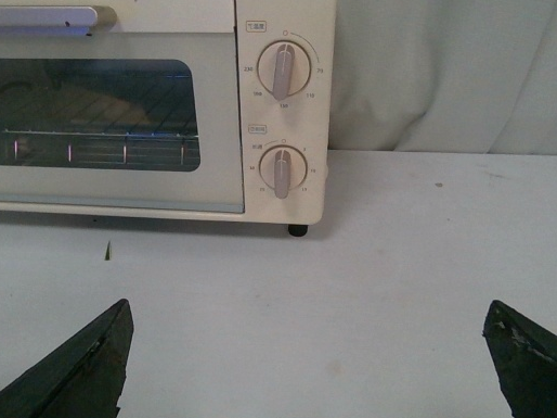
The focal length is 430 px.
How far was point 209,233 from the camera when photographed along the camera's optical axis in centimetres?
38.3

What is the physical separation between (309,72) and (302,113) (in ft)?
0.093

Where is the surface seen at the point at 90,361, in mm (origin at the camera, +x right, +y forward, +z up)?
(-35, 77, -28)

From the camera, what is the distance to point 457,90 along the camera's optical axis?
48.9 centimetres

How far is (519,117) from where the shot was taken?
1.659ft

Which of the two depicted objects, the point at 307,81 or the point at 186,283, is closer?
the point at 307,81

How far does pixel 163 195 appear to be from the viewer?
349 millimetres

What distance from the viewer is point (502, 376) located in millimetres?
94

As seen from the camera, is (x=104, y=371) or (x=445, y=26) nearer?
(x=104, y=371)

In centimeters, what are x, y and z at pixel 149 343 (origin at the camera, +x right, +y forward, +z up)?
(-8.5, 28.0, -8.9)

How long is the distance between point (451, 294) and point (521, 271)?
0.241ft

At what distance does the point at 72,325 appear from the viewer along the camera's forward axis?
29.1cm

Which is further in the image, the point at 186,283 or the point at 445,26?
the point at 445,26

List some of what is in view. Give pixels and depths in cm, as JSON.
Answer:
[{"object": "pale curtain", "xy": [460, 46], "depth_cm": 46.0}]

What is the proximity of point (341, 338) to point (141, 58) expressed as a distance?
23.3 centimetres

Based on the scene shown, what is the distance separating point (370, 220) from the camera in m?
0.411

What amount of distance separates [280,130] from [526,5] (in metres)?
0.310

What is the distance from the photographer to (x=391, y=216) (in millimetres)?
418
